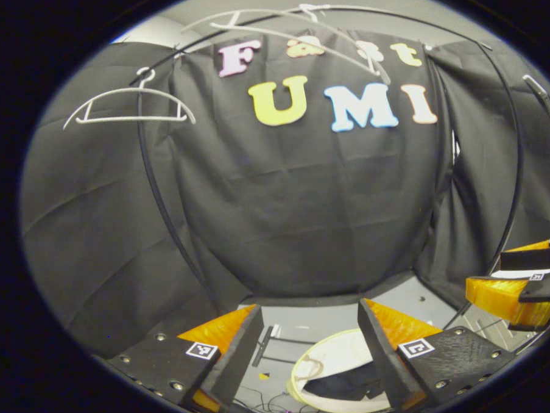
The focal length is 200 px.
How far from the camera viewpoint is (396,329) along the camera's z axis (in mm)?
71

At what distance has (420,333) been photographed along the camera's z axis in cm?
5.9

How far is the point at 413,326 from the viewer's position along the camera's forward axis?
68 mm

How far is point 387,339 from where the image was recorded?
64 millimetres
